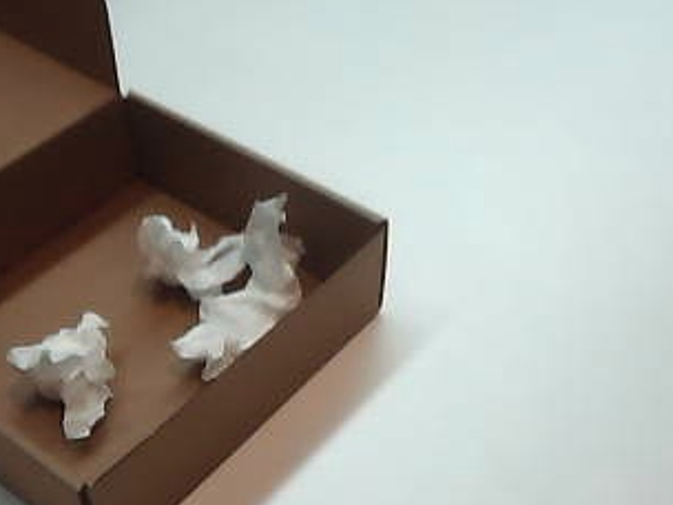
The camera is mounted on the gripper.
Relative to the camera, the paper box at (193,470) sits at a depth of 443 millimetres.
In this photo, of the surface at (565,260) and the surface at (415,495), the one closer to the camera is the surface at (415,495).
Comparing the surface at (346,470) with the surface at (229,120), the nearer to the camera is the surface at (346,470).
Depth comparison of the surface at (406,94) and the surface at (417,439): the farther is the surface at (406,94).
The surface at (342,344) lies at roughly 514 millimetres from the camera.
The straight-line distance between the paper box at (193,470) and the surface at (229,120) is 281 millimetres.
